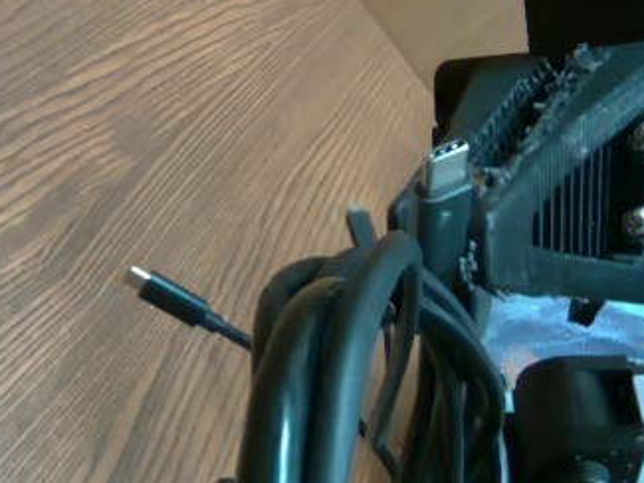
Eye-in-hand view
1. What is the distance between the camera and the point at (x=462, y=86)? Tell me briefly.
The point at (x=462, y=86) sits 20.0 cm from the camera.
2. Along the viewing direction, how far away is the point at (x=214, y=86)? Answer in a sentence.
The distance from the camera to the point at (x=214, y=86) comes out to 53.6 cm.
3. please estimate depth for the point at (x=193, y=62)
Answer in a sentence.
The range from the camera to the point at (x=193, y=62) is 53.0 cm.
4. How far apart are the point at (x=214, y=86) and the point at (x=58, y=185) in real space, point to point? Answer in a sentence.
The actual distance between the point at (x=214, y=86) and the point at (x=58, y=185) is close to 19.9 cm.
